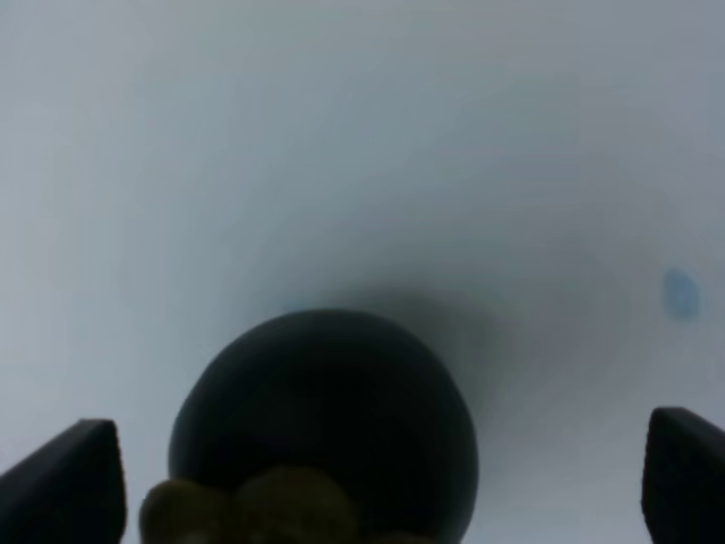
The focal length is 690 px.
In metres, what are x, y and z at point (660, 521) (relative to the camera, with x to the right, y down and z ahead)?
(0.048, 0.040, 0.114)

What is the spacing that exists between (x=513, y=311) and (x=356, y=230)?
4.4 centimetres

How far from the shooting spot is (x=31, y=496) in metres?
0.091

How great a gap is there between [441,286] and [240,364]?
0.059m

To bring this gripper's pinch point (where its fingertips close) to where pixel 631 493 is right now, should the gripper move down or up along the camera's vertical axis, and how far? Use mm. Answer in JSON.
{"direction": "down", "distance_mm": 26}

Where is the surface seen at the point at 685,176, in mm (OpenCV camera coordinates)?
(75, -23, 162)

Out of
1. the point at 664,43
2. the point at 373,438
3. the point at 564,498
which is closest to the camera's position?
the point at 373,438

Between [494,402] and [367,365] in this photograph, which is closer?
[367,365]

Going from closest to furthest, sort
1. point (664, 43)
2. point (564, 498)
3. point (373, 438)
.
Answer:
point (373, 438) → point (664, 43) → point (564, 498)

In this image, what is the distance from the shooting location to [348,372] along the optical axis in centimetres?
12.9

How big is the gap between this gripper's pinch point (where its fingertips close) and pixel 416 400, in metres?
0.014

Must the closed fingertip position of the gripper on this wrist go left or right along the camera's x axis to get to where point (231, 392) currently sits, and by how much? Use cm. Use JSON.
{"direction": "left", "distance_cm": 2.8}

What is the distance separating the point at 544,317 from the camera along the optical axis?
0.171 m

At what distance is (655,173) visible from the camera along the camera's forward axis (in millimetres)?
163

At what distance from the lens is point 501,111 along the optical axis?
16.4 centimetres

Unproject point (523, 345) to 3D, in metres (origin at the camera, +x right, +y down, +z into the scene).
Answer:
(0.040, 0.017, 0.173)

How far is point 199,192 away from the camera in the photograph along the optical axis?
17.5cm

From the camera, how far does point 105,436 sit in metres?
0.112

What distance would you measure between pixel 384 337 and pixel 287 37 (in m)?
0.078

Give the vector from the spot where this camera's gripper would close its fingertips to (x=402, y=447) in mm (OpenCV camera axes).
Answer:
(4, 1, 5)

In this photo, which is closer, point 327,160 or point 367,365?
point 367,365

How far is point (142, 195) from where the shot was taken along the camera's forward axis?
17.6cm

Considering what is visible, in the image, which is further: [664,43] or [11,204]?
[11,204]

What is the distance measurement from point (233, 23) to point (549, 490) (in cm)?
14.1

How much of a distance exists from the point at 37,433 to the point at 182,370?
0.046 meters

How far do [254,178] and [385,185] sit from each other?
0.033m

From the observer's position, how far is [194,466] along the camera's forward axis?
12.9 centimetres
